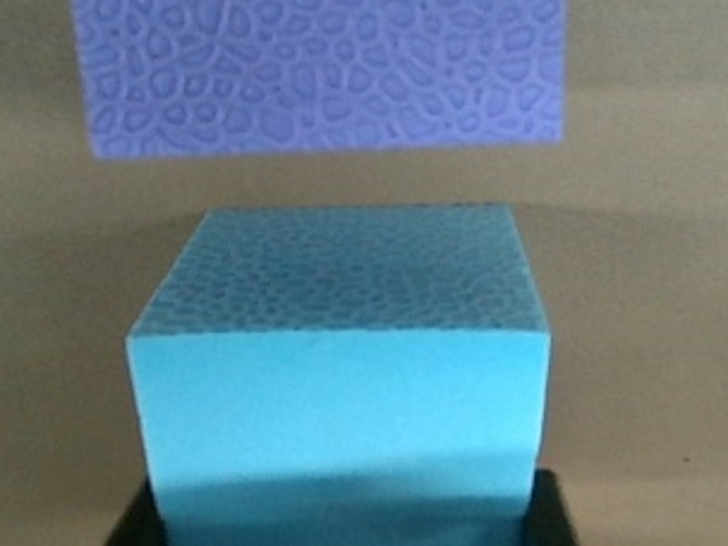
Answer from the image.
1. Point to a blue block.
<336, 346>
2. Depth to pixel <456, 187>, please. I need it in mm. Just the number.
184
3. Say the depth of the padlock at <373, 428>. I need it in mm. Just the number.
no padlock in this image
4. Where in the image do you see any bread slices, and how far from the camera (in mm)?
not in frame
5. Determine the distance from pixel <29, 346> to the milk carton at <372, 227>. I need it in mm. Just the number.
no milk carton in this image
